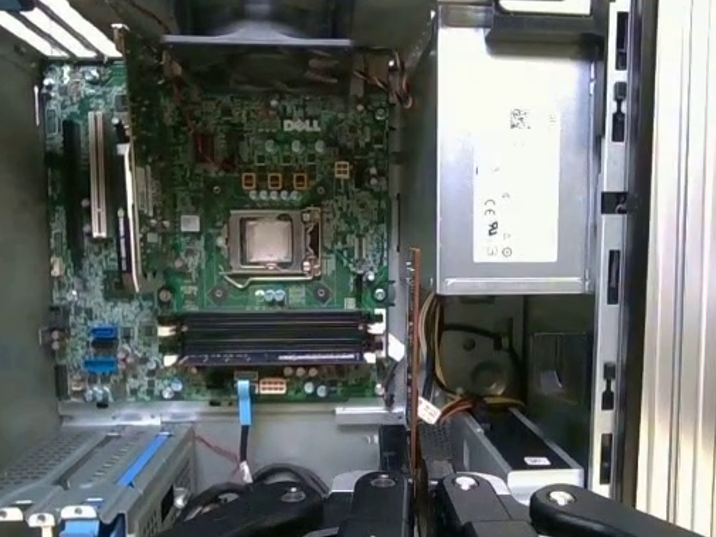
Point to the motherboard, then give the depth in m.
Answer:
[217,160], 0.410 m

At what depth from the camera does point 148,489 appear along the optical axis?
0.321m

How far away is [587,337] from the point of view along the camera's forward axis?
11.08 inches

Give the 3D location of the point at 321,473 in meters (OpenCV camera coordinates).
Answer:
(-0.029, 0.164, 0.441)

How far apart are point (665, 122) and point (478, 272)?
266 millimetres

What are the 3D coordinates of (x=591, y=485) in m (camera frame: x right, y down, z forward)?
(0.119, 0.111, 0.278)

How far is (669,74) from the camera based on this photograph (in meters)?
0.434

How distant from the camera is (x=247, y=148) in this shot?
0.411 metres

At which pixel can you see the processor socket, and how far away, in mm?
(268, 238), 409 mm

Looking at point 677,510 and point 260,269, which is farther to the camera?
point 677,510

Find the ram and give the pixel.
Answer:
[416, 359]

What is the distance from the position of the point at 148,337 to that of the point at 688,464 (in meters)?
0.447

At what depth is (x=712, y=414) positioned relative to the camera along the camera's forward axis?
0.454 meters

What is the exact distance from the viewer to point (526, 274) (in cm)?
28.0

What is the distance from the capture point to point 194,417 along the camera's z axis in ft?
1.413

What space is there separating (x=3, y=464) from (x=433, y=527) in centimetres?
31.8

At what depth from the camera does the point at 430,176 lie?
29.7 cm

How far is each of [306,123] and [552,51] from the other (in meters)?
0.190

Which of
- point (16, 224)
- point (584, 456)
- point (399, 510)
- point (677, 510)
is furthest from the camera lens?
point (677, 510)

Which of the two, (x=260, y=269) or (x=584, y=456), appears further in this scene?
(x=260, y=269)
